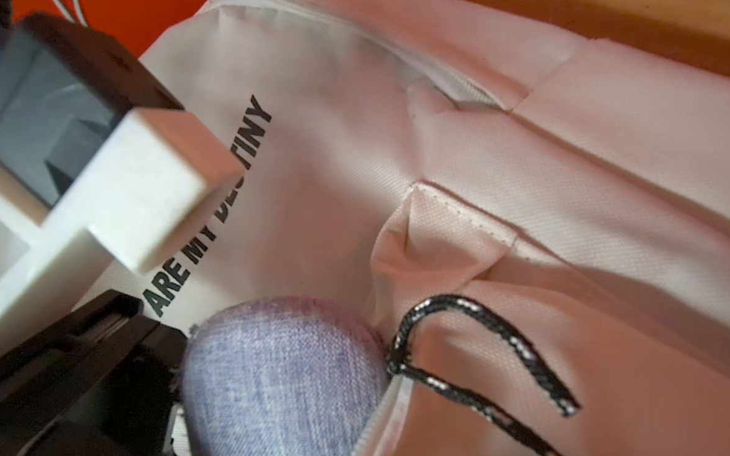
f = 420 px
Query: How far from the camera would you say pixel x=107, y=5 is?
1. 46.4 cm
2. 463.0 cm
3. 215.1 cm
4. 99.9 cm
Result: 1.
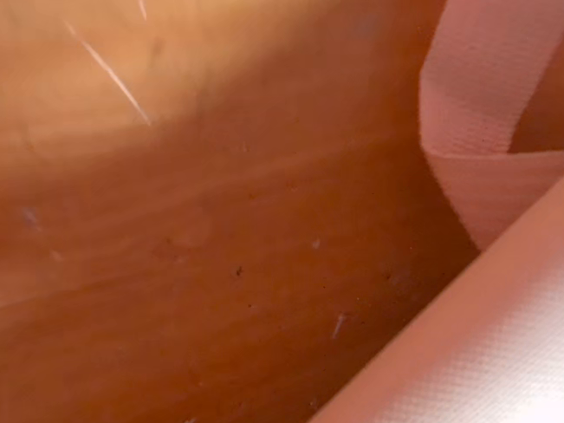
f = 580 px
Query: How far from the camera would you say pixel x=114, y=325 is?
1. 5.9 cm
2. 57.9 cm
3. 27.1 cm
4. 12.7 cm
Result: 4.
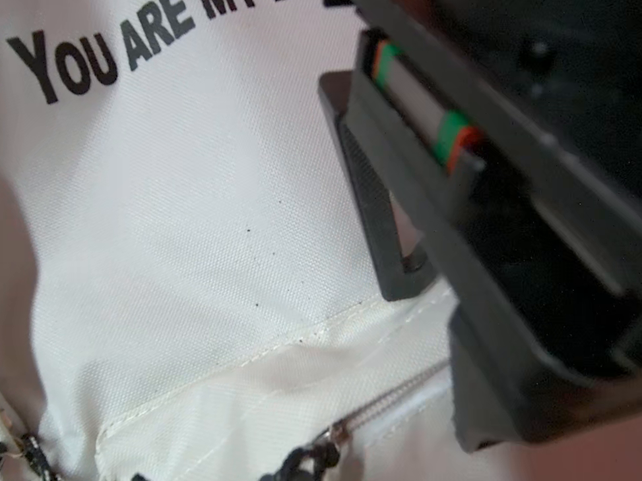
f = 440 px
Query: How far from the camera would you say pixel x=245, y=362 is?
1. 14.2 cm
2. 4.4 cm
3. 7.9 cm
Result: 1.
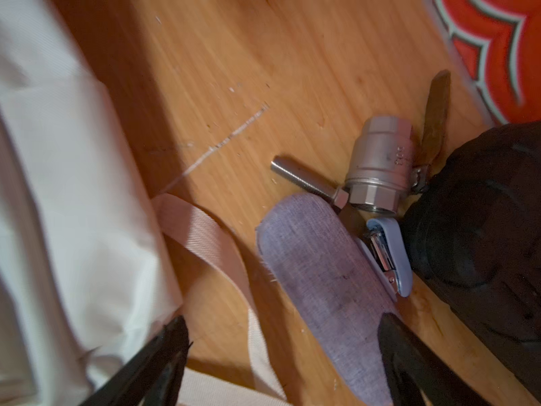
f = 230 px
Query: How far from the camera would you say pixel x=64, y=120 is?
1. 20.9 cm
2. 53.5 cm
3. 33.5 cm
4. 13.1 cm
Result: 4.
